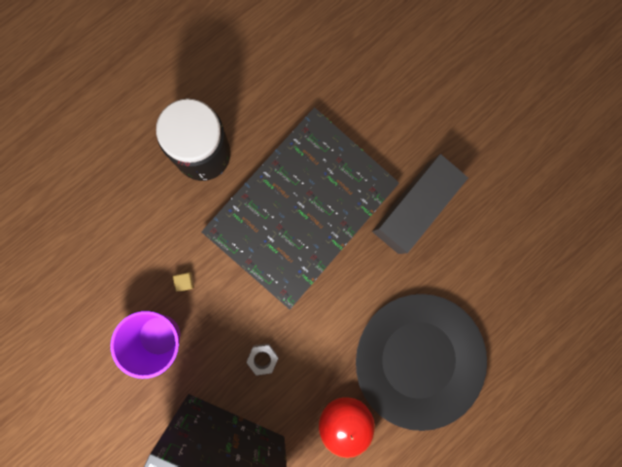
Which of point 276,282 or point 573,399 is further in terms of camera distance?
point 573,399

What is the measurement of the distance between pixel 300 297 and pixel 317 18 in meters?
0.43

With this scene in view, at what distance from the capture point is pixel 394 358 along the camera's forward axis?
709mm

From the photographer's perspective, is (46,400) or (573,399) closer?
(46,400)

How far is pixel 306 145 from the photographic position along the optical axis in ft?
2.31

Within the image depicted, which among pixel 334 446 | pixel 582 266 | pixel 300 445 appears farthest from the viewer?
pixel 582 266

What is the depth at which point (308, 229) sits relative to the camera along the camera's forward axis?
695 mm

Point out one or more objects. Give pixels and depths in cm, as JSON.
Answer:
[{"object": "nut", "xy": [266, 368], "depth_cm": 67.6}, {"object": "book", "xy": [300, 208], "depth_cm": 69.6}, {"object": "plate", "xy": [421, 362], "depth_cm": 71.2}, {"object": "block", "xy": [420, 204], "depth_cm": 68.0}]

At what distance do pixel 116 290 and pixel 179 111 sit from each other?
0.918ft

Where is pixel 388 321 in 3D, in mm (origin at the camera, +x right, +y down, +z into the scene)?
(114, 130, 705)

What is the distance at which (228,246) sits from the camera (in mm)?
683

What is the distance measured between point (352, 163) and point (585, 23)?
0.46 meters

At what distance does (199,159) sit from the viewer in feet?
1.91

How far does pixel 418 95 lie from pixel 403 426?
49.7cm

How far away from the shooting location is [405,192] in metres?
0.71

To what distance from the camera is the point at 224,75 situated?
72.0 centimetres

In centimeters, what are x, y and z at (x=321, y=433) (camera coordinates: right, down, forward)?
(1.4, 27.2, 65.1)

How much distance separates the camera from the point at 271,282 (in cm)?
68.5
